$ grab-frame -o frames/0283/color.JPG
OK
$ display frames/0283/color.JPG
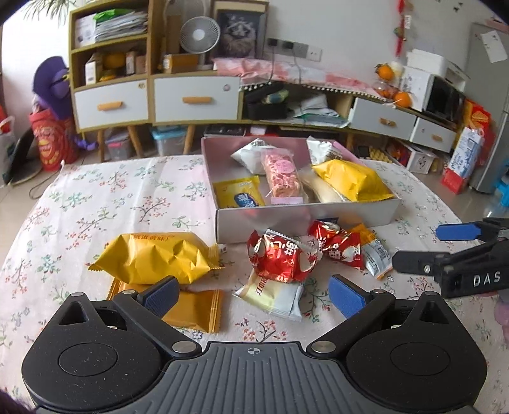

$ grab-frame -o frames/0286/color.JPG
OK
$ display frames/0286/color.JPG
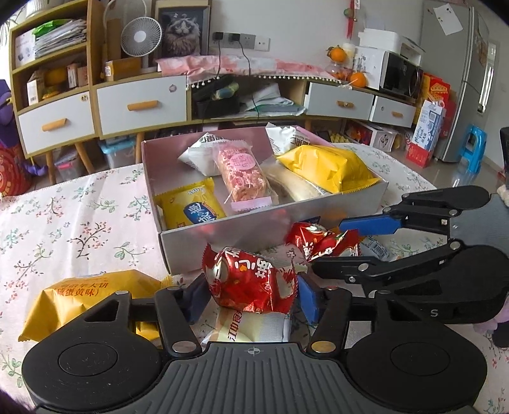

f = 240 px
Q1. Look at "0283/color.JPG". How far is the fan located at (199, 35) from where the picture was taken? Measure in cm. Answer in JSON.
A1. {"estimate_cm": 78.9}

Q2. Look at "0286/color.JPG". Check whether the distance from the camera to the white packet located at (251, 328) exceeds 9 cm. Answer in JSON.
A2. {"estimate": true}

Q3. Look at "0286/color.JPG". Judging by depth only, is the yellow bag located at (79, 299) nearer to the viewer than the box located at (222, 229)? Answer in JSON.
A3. {"estimate": true}

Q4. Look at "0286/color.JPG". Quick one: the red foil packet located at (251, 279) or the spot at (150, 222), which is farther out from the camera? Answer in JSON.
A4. {"estimate": "spot at (150, 222)"}

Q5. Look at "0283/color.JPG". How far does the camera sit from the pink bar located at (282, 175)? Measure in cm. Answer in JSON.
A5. {"estimate_cm": 29.7}

